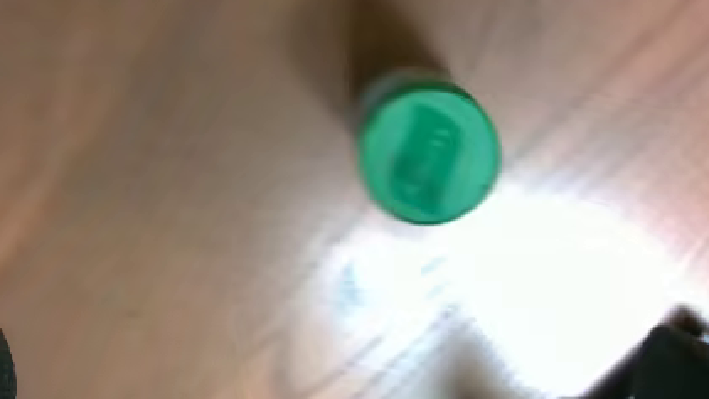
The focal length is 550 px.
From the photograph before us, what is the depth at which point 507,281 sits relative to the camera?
0.368 metres

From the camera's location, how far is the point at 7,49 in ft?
1.028

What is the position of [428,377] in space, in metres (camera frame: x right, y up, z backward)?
(0.052, -0.126, -0.394)

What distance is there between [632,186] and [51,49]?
1.191 ft

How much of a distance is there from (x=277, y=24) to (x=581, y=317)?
276 millimetres

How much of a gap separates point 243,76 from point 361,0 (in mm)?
81

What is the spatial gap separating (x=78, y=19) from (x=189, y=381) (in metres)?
0.256

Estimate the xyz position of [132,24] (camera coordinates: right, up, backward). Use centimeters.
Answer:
(-12.9, 10.2, -30.9)

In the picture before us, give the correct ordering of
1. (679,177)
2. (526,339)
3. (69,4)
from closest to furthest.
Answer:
(69,4), (679,177), (526,339)

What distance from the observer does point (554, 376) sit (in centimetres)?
39.4

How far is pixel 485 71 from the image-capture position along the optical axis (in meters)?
0.319

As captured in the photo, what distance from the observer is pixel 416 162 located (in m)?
0.253

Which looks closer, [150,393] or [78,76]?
[78,76]

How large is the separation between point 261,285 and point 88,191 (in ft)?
0.419

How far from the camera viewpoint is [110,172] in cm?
34.0

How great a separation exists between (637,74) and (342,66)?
17.2 cm

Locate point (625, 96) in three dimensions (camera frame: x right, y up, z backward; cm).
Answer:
(16.0, 6.1, -32.5)

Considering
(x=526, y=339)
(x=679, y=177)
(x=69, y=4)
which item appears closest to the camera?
(x=69, y=4)

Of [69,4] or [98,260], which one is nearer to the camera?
[69,4]

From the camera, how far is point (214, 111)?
327 millimetres

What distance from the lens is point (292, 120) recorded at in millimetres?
329

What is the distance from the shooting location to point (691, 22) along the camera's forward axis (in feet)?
1.017

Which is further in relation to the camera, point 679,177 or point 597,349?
point 597,349
